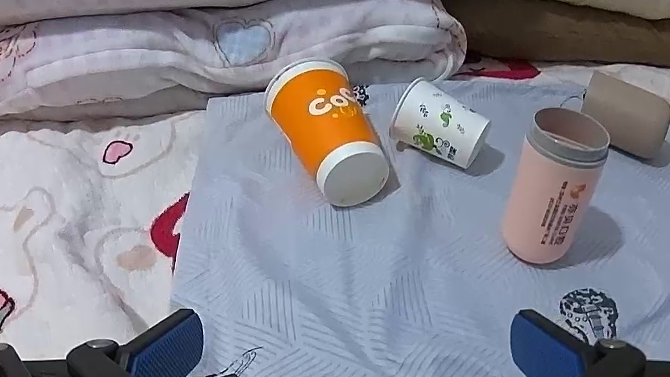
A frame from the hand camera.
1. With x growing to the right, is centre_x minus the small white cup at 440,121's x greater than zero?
no
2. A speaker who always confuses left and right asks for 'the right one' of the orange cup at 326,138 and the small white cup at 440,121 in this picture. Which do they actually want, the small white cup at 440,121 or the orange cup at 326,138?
the orange cup
